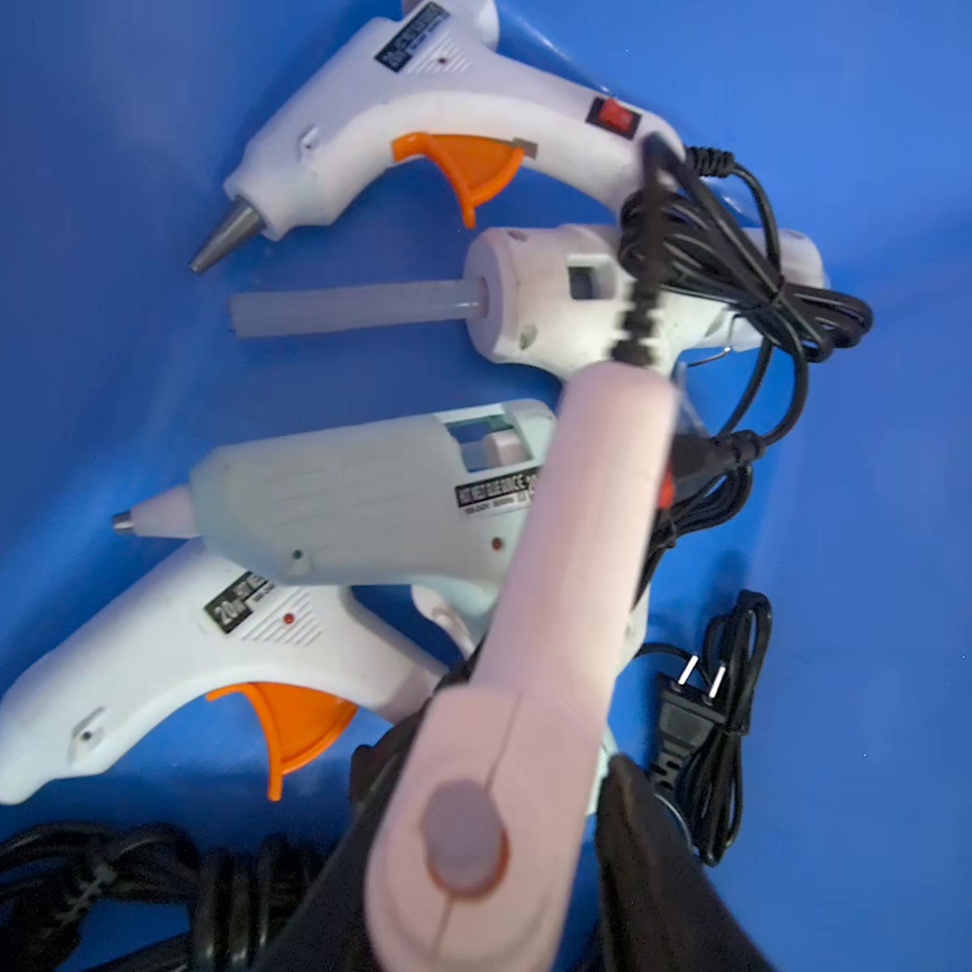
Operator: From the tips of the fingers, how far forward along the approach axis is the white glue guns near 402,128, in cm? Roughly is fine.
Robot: About 13 cm, forward only.
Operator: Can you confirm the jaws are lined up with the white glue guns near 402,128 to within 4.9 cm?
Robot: no
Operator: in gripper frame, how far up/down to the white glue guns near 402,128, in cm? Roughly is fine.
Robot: You'd move 10 cm up.
